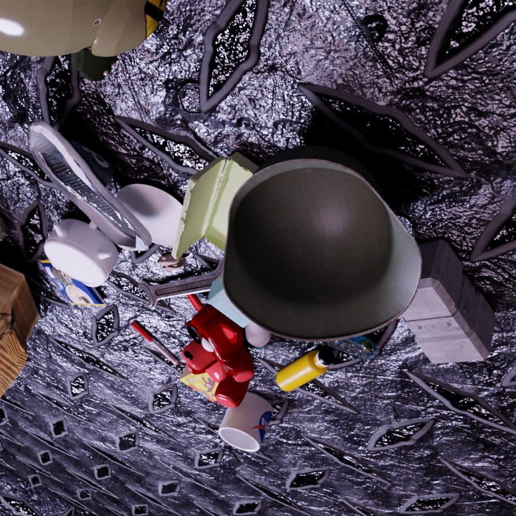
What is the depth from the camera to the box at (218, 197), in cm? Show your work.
Opposite edges: (222, 157), (180, 257)
Physical size across the line of sight ≈ 15.3 cm
Size in the image = √((222 - 180)² + (257 - 157)²) = 108 px
Focal length ≈ 660 px
Distance = focal length · physical size / size in the image = 660 · 15.3 / 108 = 93.5 cm
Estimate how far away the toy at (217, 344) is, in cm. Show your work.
Opposite edges: (189, 295), (238, 406)
Physical size across the line of sight ≈ 21.7 cm
Size in the image = √((238 - 189)² + (406 - 295)²) = 121 px
Distance = focal length · physical size / size in the image = 660 · 21.7 / 121 = 118.4 cm
